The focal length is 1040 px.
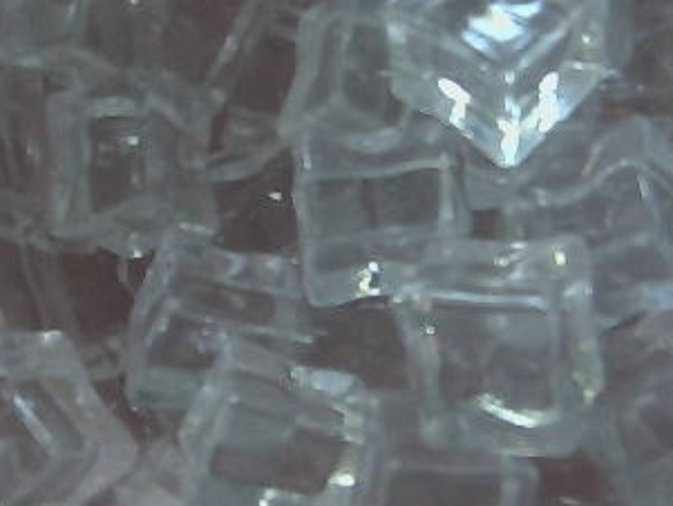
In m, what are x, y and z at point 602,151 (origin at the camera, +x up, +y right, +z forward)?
(0.015, 0.040, 0.162)

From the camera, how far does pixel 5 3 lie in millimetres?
165

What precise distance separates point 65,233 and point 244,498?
5.2 cm

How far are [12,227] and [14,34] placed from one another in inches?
1.23

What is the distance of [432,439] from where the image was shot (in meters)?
0.148

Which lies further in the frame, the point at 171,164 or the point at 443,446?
the point at 171,164

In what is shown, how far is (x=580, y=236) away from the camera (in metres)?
0.159

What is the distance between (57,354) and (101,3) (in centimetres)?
5.9

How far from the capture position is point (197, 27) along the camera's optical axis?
18.0 cm

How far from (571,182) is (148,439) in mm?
76

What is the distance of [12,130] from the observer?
0.165m

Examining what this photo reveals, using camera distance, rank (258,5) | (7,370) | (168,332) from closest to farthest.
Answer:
(7,370)
(168,332)
(258,5)

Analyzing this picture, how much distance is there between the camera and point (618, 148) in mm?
160

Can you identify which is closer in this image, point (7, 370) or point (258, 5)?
point (7, 370)

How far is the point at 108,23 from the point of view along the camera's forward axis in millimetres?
170

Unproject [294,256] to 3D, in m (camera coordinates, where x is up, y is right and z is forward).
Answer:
(-0.001, -0.007, 0.171)

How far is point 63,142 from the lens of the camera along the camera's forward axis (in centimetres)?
16.5

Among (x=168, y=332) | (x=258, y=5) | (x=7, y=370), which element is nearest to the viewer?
(x=7, y=370)

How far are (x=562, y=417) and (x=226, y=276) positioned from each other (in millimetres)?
55

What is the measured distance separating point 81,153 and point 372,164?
0.047m

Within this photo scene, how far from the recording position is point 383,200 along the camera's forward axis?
0.542ft

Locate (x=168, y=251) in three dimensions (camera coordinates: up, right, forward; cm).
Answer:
(0.0, -2.7, 16.6)

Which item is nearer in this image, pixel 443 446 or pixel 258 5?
pixel 443 446
